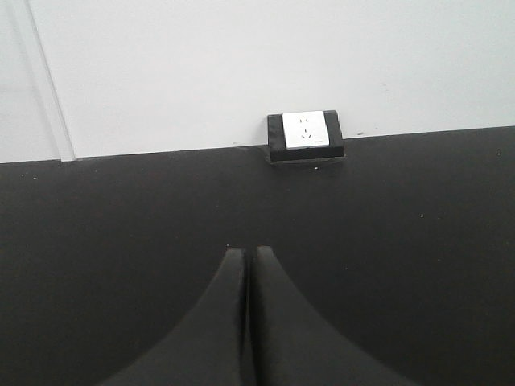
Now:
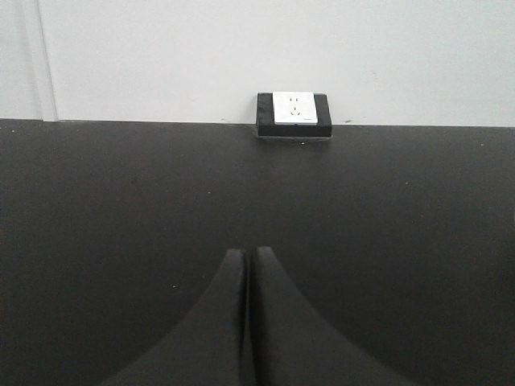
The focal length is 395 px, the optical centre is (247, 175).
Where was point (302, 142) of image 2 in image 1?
[316, 167]
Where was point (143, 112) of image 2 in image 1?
[156, 143]
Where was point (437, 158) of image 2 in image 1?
[453, 176]
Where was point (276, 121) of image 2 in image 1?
[288, 146]
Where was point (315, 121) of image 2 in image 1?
[326, 142]
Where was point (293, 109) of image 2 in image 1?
[304, 132]
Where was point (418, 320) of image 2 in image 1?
out of view
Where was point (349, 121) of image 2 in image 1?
[361, 134]
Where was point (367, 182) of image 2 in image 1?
[382, 217]
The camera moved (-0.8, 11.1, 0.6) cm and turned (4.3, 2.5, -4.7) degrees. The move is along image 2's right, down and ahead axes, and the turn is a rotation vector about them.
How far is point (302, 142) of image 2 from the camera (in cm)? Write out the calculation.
Match in image 1: (316, 167)
Lens distortion: small
With the camera's turn undone = (316, 167) rotated by (-4.3, -2.5, 4.7) degrees = (298, 202)
Disparity in y = 202 − 142 = 60 px
Pixels from centre = 202 − 175 = 27 px
Depth = (focal length × move down − pixels from centre × move ahead) ÷ disparity = (395 × 11.1 − 27 × 0.6) ÷ 60 = (4384.5 − 16.2) ÷ 60 = 4368.3 ÷ 60 = 72.8 cm
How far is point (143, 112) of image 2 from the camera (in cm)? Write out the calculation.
Match in image 1: (156, 143)
Lens distortion: small
With the camera's turn undone = (156, 143) rotated by (-4.3, -2.5, 4.7) degrees = (140, 164)
Disparity in y = 164 − 112 = 52 px
Pixels from centre = 164 − 175 = -11 px
Depth = (focal length × move down − pixels from centre × move ahead) ÷ disparity = (395 × 11.1 − (-11) × 0.6) ÷ 52 = (4384.5 − (-6.6)) ÷ 52 = 4391.1 ÷ 52 = 84.4 cm
